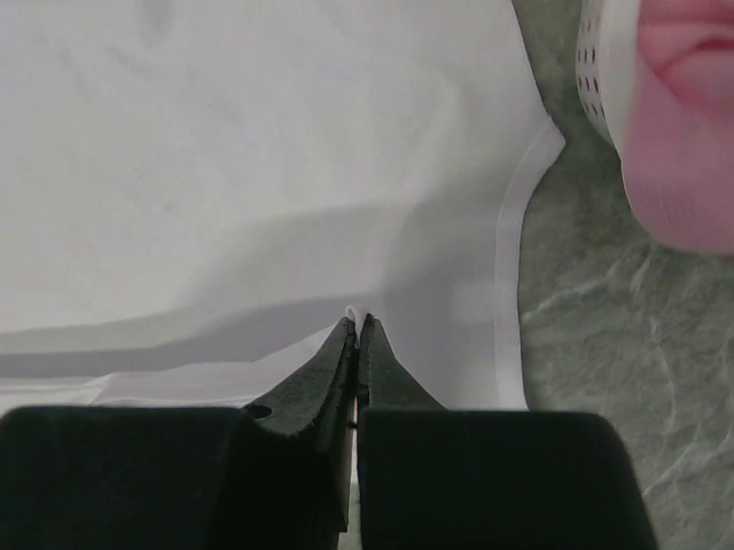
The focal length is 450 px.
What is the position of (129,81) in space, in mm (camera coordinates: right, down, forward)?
(-122, -95, 221)

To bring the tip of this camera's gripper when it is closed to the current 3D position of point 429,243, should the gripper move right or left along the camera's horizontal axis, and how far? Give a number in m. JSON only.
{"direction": "right", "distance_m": 0.034}

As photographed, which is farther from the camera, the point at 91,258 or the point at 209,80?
the point at 91,258

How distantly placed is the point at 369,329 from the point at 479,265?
0.136 m

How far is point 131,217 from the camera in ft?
0.794

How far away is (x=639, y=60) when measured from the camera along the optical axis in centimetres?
13.8

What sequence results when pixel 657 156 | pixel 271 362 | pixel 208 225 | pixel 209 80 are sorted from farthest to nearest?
pixel 271 362
pixel 208 225
pixel 209 80
pixel 657 156

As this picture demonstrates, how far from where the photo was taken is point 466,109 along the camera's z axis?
0.735 feet

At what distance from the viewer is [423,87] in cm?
22.1

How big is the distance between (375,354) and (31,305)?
251 mm

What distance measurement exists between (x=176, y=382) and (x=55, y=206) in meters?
0.119

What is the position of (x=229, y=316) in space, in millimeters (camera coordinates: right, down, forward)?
(-84, 25, 260)

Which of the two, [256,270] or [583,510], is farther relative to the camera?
[256,270]

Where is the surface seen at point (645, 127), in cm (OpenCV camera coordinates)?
(8.5, -4.6, 14.1)

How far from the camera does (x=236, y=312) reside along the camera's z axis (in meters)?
0.259

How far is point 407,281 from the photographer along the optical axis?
252 millimetres

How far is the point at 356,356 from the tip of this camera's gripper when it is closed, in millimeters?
41

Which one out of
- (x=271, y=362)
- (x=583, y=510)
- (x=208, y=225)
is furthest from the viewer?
(x=271, y=362)

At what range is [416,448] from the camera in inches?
1.25

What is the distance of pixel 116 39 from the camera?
0.215 meters

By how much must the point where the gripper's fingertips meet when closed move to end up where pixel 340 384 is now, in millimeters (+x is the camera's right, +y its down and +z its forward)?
(-2, 4, -59)

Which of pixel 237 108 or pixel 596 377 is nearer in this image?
pixel 237 108

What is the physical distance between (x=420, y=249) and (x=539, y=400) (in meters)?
0.122

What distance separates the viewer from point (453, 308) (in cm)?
25.7

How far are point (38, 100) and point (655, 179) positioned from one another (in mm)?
276

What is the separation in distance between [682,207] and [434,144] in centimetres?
12.2

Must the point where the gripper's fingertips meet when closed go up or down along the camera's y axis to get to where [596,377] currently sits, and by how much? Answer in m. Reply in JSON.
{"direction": "down", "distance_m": 0.045}
